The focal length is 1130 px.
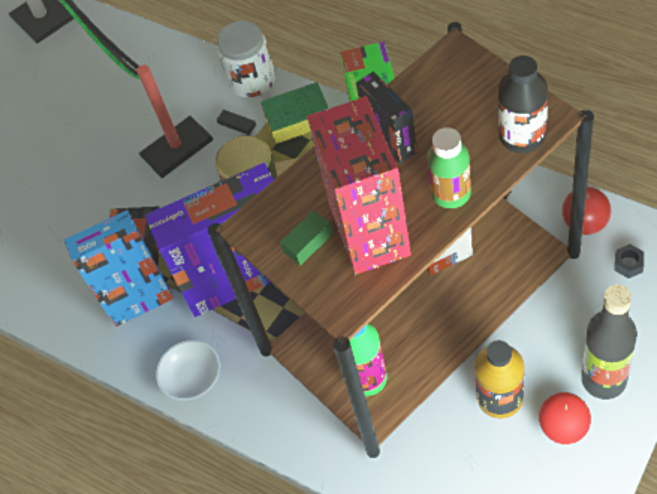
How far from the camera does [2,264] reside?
66.78 inches

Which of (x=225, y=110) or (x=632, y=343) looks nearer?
(x=632, y=343)

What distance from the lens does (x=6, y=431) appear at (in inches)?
93.66

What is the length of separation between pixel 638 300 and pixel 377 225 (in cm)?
52.6

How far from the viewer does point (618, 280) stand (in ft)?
5.059

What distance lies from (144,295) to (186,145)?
0.278m

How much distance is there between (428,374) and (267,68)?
0.565m

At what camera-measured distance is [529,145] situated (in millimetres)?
1269

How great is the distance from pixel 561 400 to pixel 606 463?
10.0 cm

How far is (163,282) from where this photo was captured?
1577 millimetres

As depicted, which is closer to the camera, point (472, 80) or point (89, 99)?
point (472, 80)

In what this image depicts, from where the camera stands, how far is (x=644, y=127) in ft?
8.342

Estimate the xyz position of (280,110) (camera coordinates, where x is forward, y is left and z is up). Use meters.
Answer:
(1.722, 0.073, 0.210)

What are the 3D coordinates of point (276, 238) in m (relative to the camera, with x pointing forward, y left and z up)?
(1.268, 0.059, 0.009)

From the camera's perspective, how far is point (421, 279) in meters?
1.574

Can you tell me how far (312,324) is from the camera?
156.2 cm
